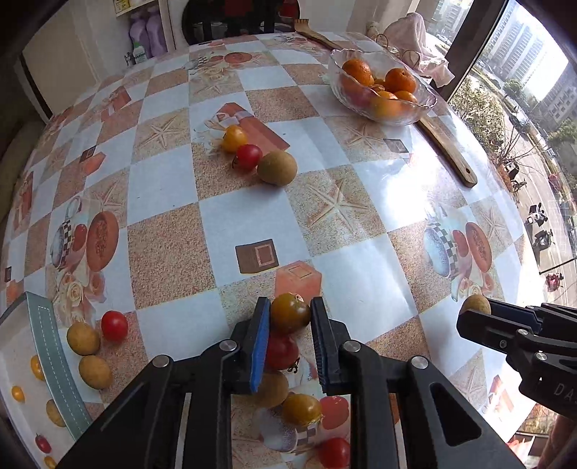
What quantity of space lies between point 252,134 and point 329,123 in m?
0.07

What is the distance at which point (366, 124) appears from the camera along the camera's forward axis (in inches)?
7.84

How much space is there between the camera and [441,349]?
0.13 metres

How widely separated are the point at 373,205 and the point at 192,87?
0.25 meters

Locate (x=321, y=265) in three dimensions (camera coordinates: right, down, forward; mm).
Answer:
(20, 12, 145)

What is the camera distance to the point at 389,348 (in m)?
0.13

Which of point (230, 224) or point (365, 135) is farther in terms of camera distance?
point (365, 135)

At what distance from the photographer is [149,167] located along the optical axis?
159mm

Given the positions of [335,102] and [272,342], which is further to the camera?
[335,102]

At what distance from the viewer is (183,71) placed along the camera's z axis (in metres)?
0.22

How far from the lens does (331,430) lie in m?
0.11

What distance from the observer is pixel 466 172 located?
18.6 cm

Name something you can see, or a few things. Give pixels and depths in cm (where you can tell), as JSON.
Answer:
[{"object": "yellow tomato", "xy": [301, 410], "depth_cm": 9.8}, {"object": "longan", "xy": [277, 168], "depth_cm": 14.4}, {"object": "white tray", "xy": [47, 339]}, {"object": "red tomato", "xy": [114, 325], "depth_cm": 10.2}, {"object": "long wooden board", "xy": [447, 148], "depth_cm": 19.4}, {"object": "dark yellow-brown cherry tomato", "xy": [289, 312], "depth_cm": 11.3}]

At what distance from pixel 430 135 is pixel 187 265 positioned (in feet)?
0.93

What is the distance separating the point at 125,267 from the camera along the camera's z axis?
0.13 m

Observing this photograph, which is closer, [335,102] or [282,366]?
[282,366]

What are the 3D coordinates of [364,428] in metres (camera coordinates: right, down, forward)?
(0.019, 0.048, 0.041)

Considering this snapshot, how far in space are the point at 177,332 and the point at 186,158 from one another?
137 mm
